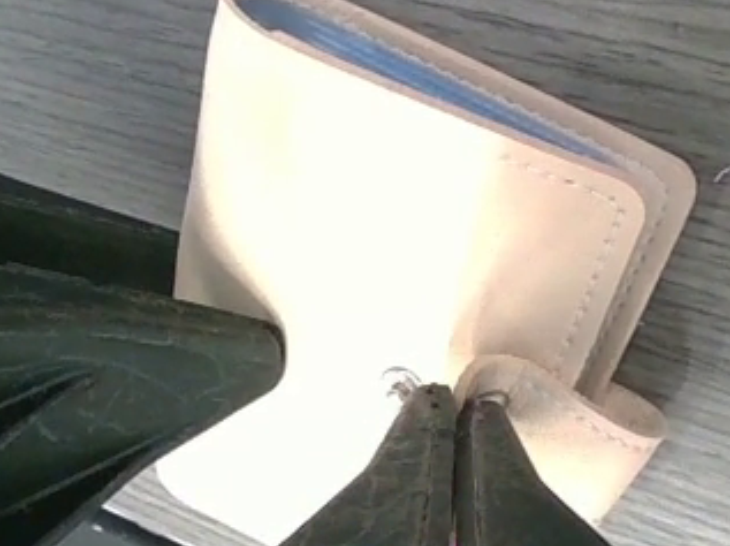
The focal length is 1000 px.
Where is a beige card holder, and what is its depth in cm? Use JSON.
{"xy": [434, 222], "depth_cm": 14.3}
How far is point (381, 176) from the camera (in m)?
0.143
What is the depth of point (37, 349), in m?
0.137
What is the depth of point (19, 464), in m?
0.148
